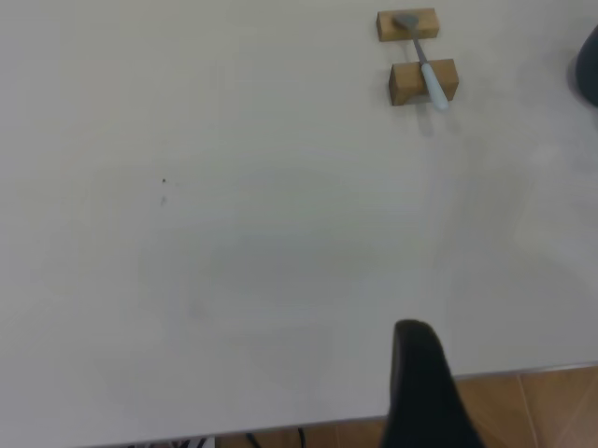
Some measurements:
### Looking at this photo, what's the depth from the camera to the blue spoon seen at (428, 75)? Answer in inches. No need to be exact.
I'd estimate 20 in.

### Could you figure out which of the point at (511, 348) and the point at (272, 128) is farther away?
The point at (272, 128) lies farther out.

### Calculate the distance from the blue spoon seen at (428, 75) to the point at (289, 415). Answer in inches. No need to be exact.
They're about 12 in apart.

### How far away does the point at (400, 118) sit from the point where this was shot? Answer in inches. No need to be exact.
Estimated at 21 in.

